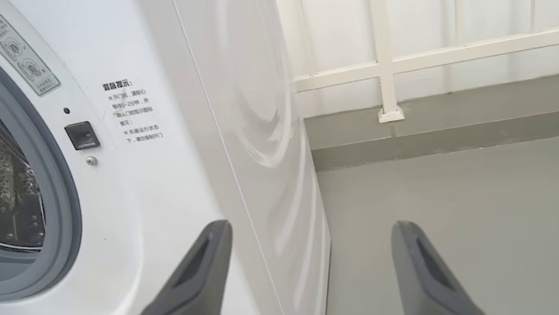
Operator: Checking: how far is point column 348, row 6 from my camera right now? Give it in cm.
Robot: around 88 centimeters
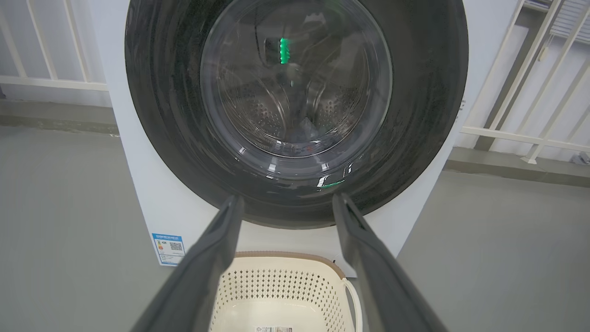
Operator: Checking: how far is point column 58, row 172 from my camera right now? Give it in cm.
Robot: around 75 centimeters
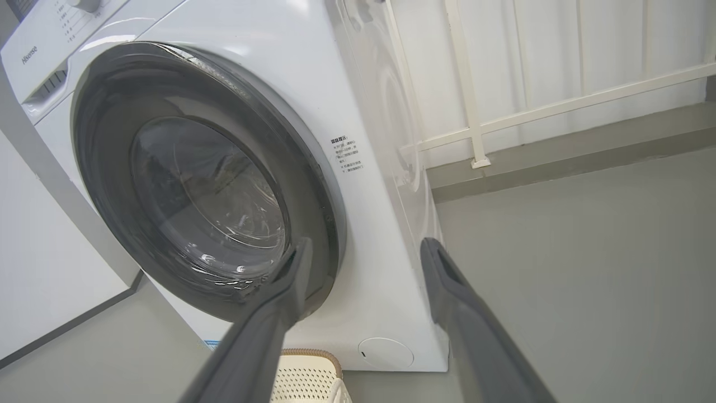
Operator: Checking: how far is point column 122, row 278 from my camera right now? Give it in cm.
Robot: around 134 centimeters
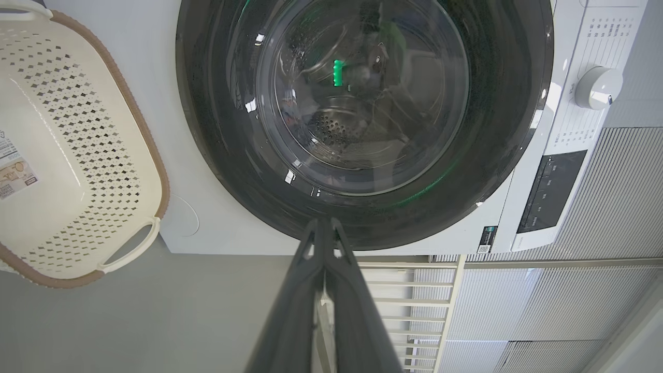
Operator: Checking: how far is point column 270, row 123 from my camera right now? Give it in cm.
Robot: around 38 centimeters
